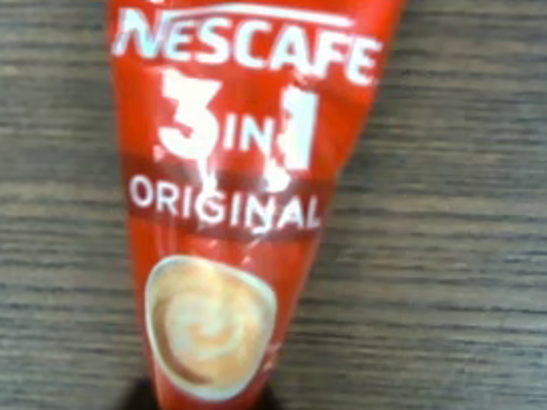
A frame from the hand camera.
please estimate depth for the surface at (421, 378)
9.9 centimeters.
How far is the surface at (141, 264) located from the surface at (527, 13)?
5.7 centimeters.
Estimate the camera's range to the surface at (141, 264).
7.9 centimeters.
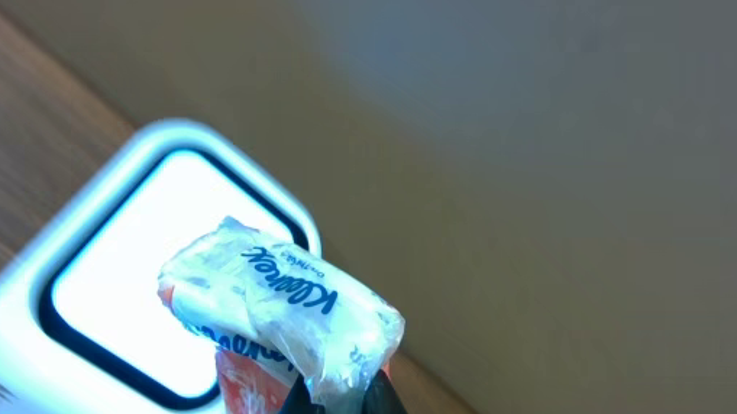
please estimate depth for the surface at (118, 12)
22.4 centimeters.
How far is the surface at (605, 12) located from the surface at (118, 12)?
21.4 centimeters.
Estimate the camera's range to the surface at (309, 298).
9.2 centimeters.
